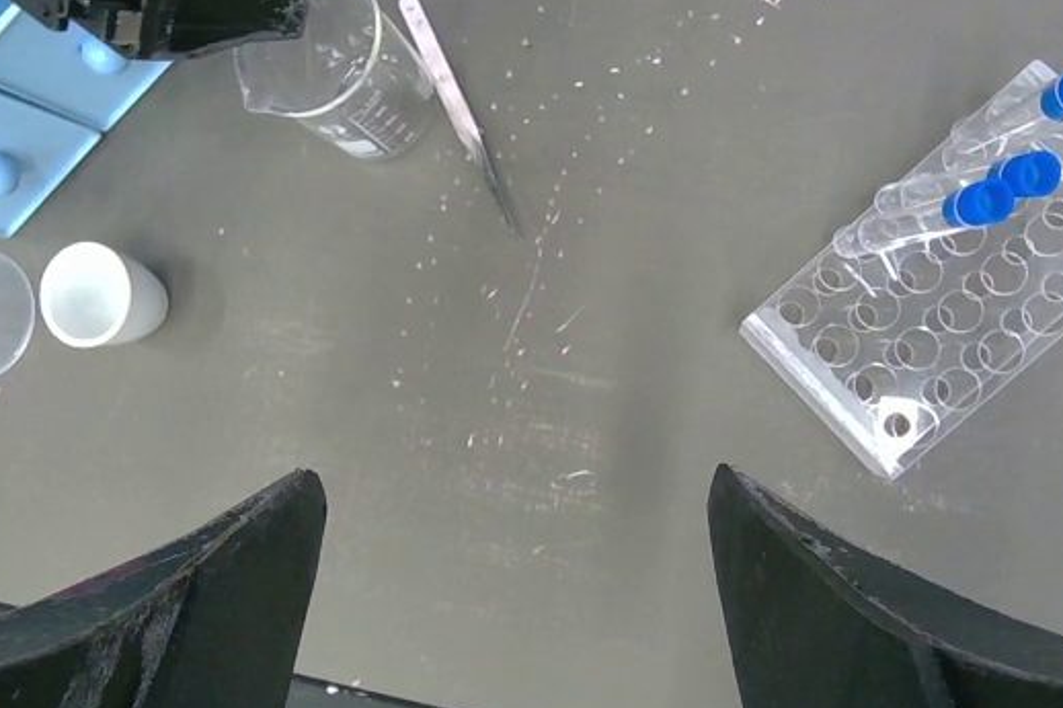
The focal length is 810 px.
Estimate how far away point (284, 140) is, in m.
0.37
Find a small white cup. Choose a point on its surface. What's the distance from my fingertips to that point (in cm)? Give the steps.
Where the fingertips would meet: at (515, 487), depth: about 14.9 cm
Small white cup: at (99, 298), depth: about 34.4 cm
Ahead = object depth - fingertip depth = 34.4 - 14.9 = 19.5 cm
Right of the fingertips: about -18.4 cm
Down from the fingertips: about -5.5 cm
Distance = sqrt(ahead^2 + right^2 + down^2) = sqrt(19.5^2 + (-18.4)^2 + (-5.5)^2) = 27.4 cm
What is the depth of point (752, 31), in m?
0.32
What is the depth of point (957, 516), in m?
0.30
